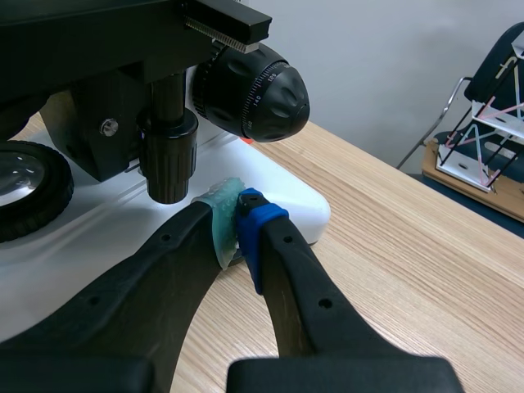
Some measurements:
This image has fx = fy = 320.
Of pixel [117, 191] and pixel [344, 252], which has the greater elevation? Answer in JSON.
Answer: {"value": "pixel [117, 191]"}
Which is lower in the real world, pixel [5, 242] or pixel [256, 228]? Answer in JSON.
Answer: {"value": "pixel [5, 242]"}
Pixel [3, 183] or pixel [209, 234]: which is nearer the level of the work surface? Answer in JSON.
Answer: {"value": "pixel [3, 183]"}
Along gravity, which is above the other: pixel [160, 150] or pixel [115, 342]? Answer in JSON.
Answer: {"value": "pixel [115, 342]"}
